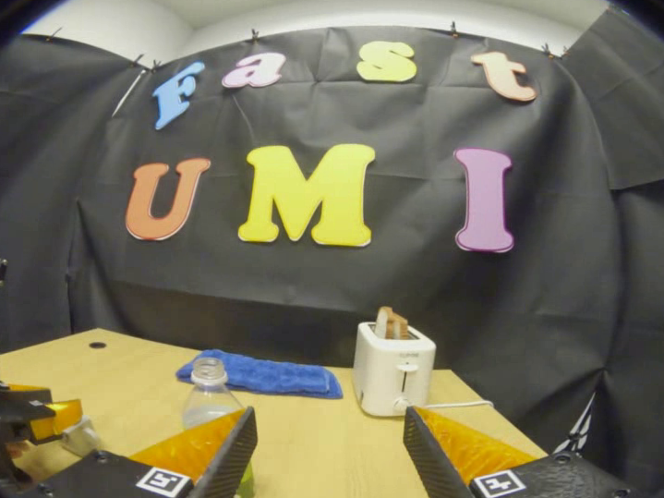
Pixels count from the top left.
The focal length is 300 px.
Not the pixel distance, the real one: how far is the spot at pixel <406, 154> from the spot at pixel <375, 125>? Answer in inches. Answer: about 5.8 inches
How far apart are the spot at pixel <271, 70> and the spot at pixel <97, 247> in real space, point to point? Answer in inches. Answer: about 38.9 inches
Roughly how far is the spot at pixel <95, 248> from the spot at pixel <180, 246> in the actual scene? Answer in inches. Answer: about 18.1 inches
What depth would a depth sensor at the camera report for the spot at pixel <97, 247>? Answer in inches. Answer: about 34.3 inches
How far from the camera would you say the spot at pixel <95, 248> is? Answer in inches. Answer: about 34.4 inches
